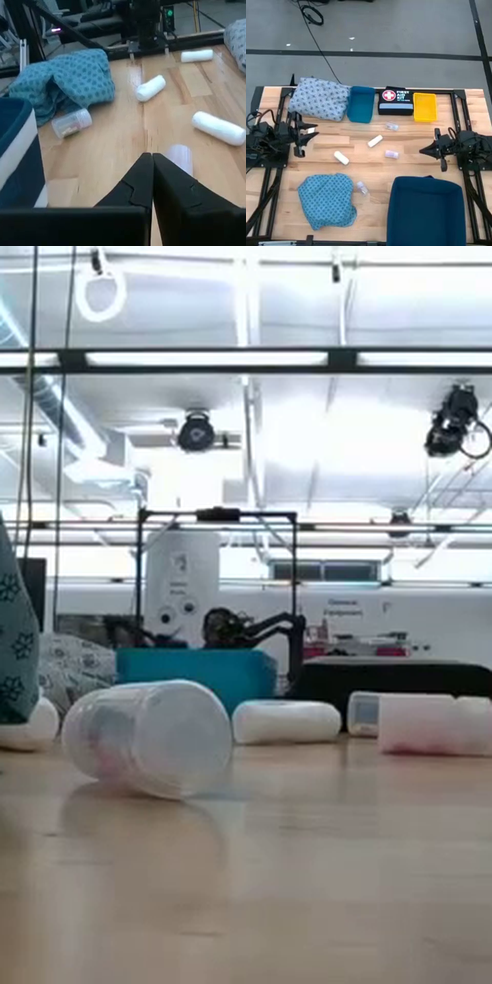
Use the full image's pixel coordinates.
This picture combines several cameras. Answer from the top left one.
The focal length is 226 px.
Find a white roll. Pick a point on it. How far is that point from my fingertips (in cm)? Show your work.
Where the fingertips would meet: pixel (155, 161), depth ≈ 10.9 cm
White roll: pixel (197, 56), depth ≈ 57.5 cm
Forward = object depth − fingertip depth = 57.5 − 10.9 = 46.6 cm
Right of the fingertips ≈ 15.3 cm
Down from the fingertips ≈ -19.0 cm
Distance = √(forward² + right² + down²) = √(46.6² + 15.3² + (-19.0)²) = 52.6 cm
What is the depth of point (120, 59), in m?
0.70
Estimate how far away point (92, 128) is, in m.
0.39
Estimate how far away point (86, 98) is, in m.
0.41
